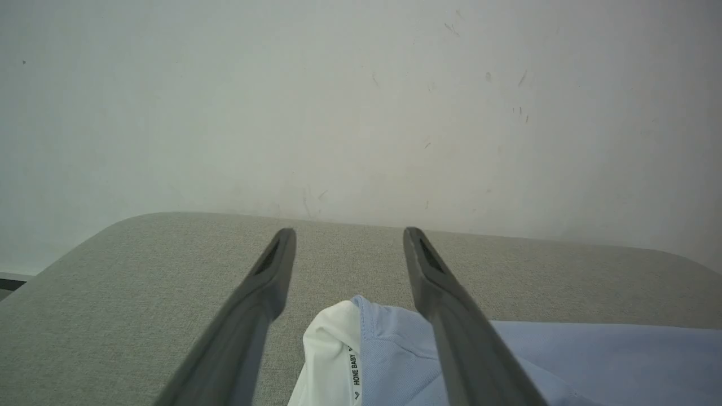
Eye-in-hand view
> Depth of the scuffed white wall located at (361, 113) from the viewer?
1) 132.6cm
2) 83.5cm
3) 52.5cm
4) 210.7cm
3
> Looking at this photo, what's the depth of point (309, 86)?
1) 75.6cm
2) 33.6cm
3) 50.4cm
3
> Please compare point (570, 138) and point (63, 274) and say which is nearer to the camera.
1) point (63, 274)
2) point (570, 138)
1
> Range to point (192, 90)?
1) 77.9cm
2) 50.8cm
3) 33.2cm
2
